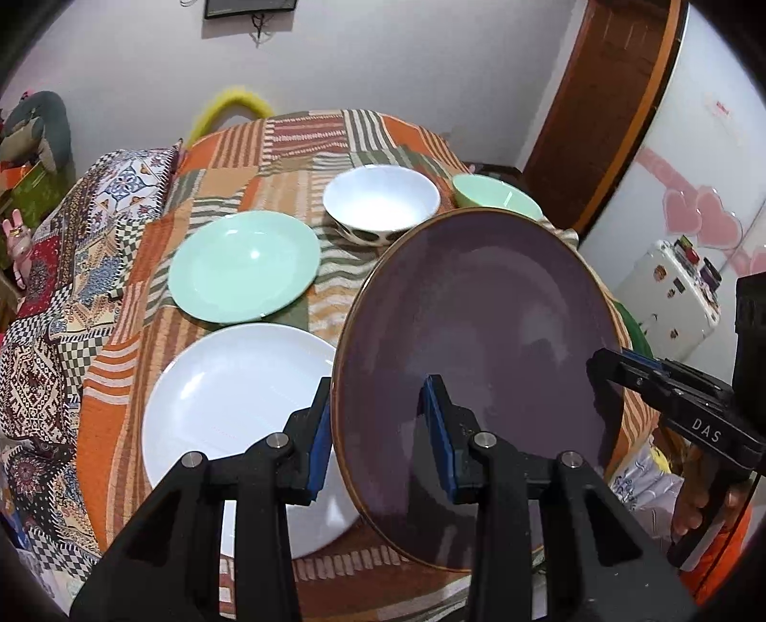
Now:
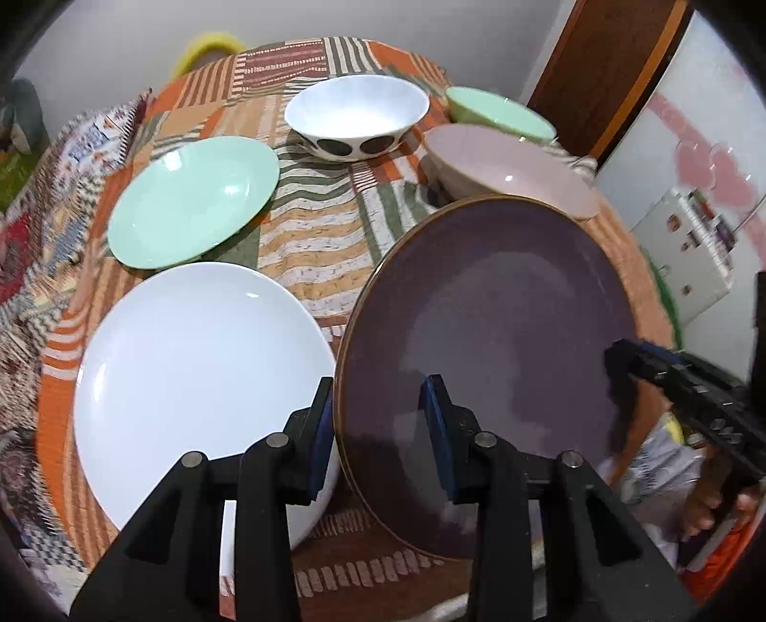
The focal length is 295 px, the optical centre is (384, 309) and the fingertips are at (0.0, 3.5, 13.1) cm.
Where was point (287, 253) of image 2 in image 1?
[334, 322]
